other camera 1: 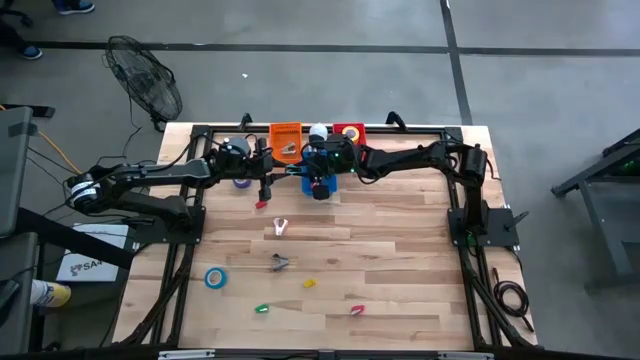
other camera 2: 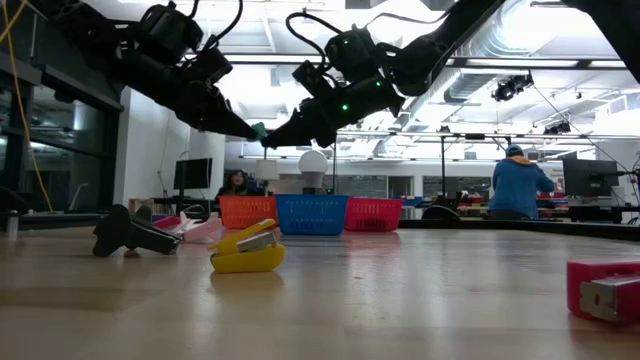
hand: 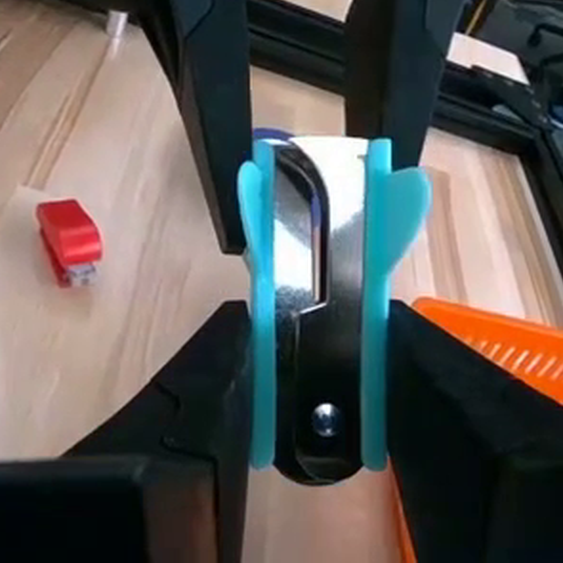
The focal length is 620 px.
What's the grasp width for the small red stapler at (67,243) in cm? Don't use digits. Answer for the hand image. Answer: two centimetres
